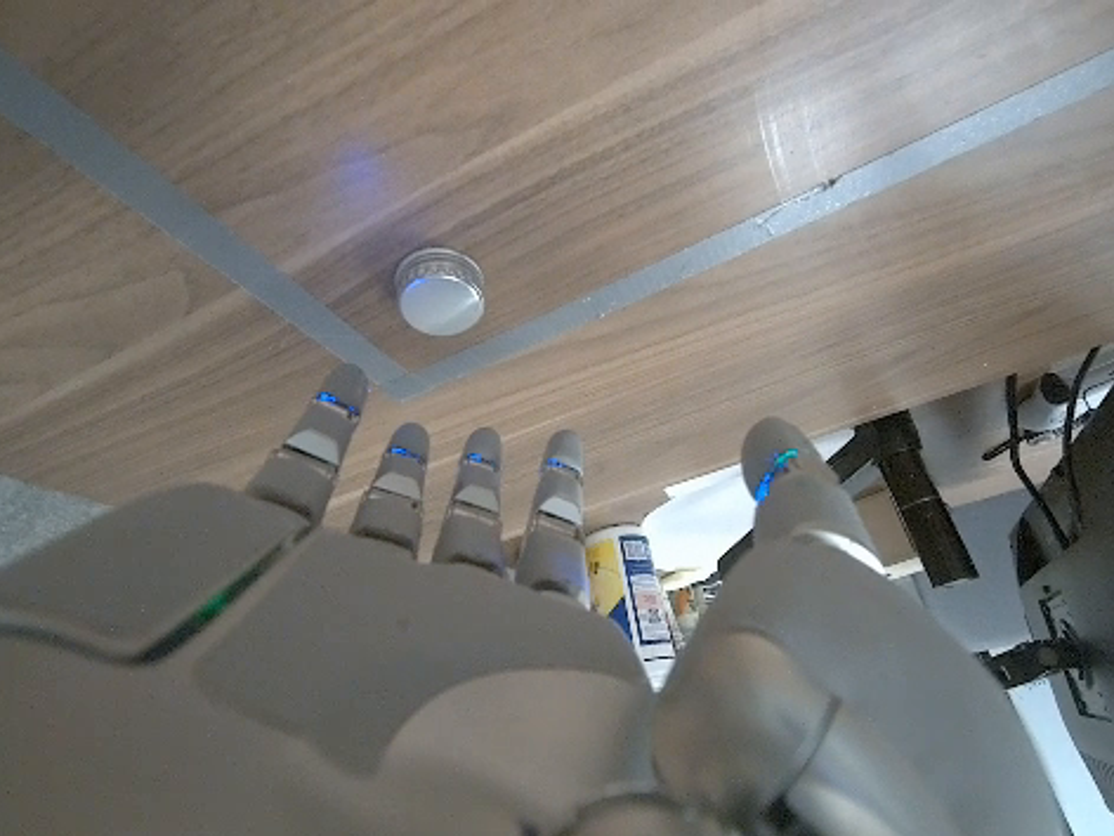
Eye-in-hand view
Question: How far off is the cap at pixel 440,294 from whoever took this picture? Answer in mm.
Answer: 225 mm

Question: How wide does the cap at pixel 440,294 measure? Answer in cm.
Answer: 3.7 cm

